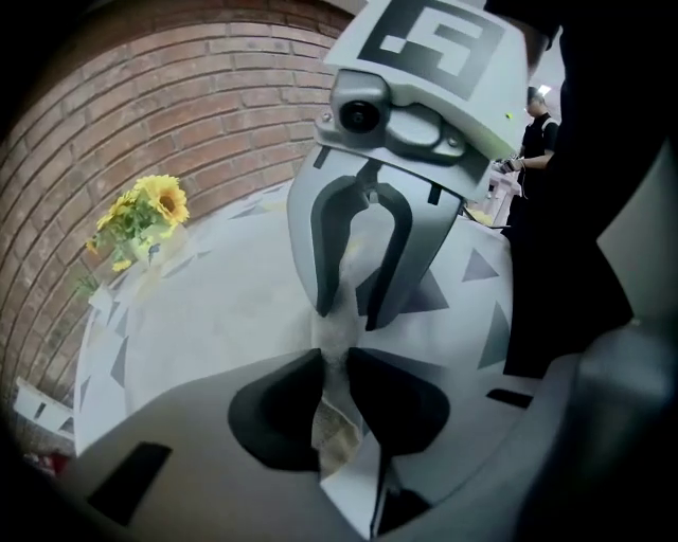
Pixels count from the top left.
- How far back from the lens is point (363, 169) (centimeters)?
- 10.0 cm
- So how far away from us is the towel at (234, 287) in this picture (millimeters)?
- 172 mm
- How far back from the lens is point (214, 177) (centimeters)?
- 32.4 cm
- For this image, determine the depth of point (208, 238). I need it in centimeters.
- 27.1 cm
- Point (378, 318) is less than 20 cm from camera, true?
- Yes
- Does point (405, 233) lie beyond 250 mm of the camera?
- No
